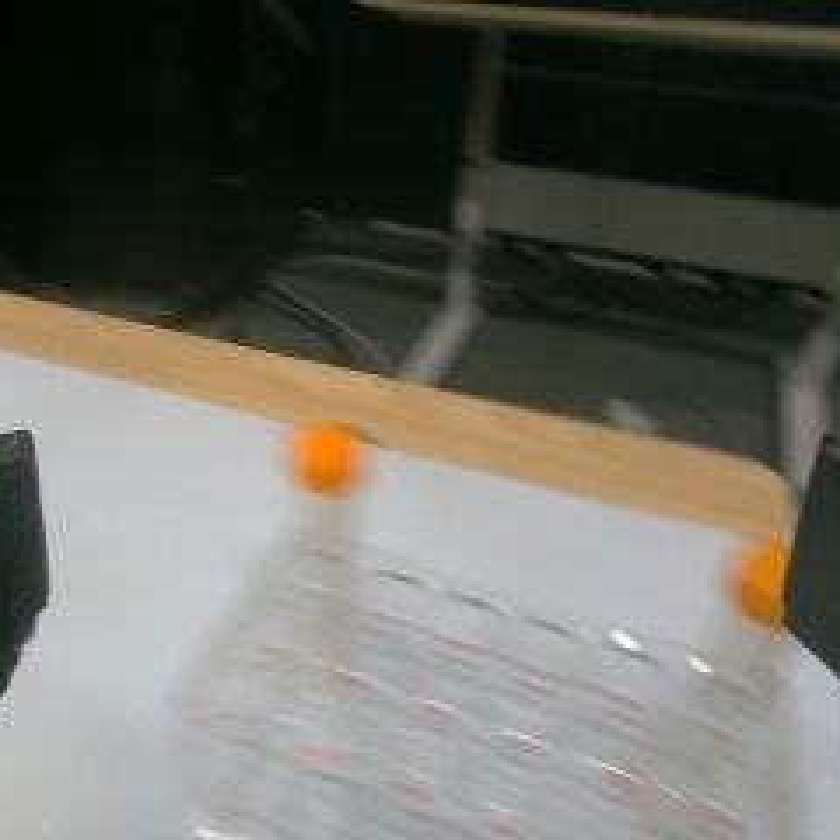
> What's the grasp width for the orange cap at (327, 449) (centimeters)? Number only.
1.9
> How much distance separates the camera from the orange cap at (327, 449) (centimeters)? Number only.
21.5
